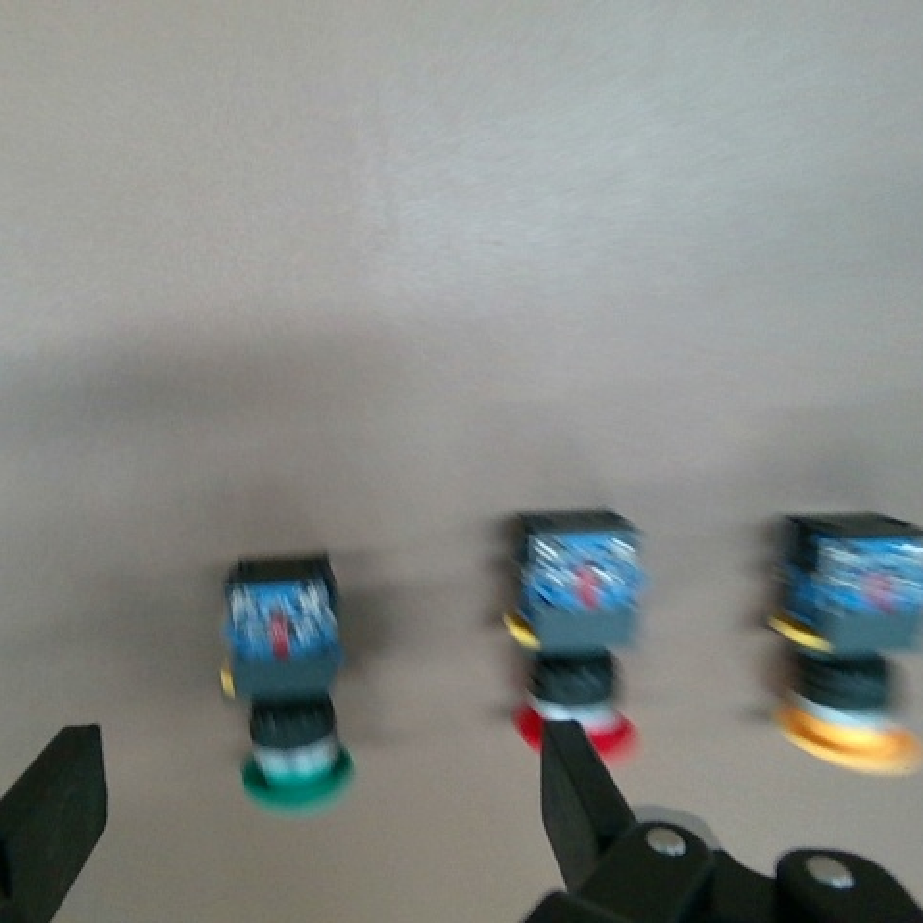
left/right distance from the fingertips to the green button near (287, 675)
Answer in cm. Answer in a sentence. The left-right offset of the green button near (287, 675) with respect to the end effector is 1.4 cm to the left.
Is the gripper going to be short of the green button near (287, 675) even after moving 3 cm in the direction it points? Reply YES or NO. YES.
